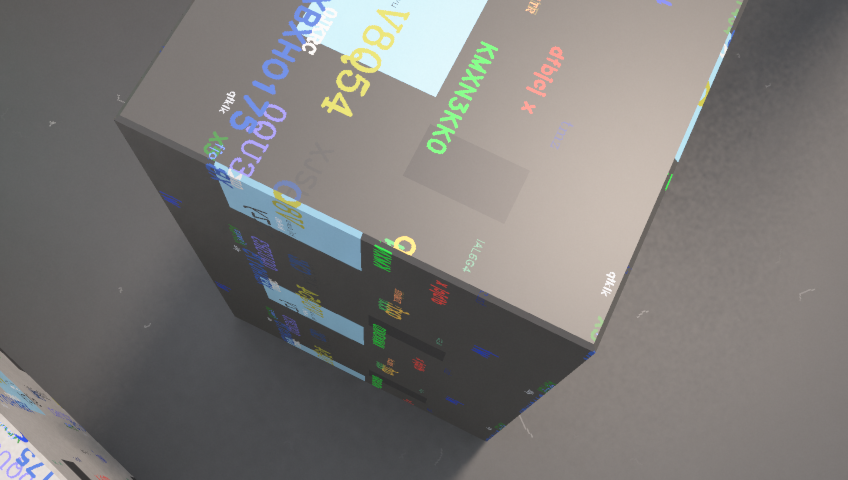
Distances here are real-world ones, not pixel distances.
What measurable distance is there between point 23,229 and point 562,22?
18.1cm

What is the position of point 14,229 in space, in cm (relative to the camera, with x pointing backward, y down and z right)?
(-26.3, -0.3, -11.4)

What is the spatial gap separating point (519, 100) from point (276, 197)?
39 millimetres

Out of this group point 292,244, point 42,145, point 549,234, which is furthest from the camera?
point 42,145

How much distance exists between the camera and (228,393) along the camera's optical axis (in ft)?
0.83

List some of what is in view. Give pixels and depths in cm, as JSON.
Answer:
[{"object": "box", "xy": [427, 175], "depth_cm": 13.5}]

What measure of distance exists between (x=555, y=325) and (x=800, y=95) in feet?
0.64

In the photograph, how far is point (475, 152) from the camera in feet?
0.45

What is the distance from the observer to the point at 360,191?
0.13m

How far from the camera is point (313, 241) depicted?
0.479 ft

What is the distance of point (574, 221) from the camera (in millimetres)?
134

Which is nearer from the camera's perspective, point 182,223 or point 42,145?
point 182,223

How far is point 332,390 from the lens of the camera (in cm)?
25.4

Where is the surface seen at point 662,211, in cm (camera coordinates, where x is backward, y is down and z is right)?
(-27.5, -0.8, 7.0)

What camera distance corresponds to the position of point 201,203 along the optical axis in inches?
6.20

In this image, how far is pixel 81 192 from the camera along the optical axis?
26.7cm

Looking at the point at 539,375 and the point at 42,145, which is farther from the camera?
the point at 42,145
